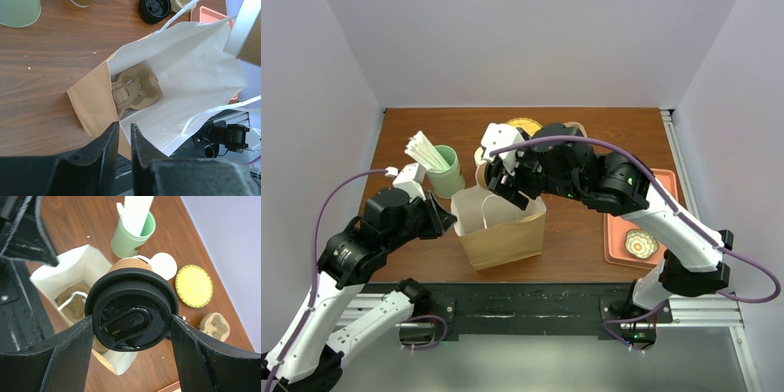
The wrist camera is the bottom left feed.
Input: Measured side to side, is the takeout coffee at 131,314 larger than 3.9cm?
Output: yes
